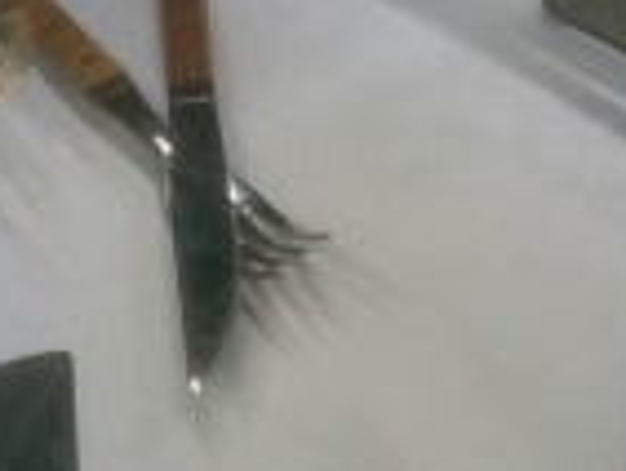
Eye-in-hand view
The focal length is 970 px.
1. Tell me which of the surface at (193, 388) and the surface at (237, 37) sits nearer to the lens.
the surface at (193, 388)
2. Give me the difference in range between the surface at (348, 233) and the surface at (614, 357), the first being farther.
3.7 centimetres
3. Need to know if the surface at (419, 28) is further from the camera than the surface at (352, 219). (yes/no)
yes
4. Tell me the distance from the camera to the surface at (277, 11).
31.1 centimetres
